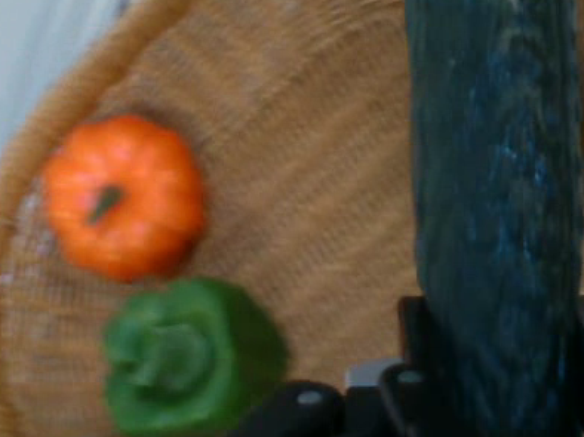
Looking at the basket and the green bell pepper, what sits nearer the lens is the green bell pepper.
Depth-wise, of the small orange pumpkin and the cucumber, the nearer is the cucumber.
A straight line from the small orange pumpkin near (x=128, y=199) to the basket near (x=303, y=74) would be 11.5cm long.
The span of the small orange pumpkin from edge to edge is 7.7cm.
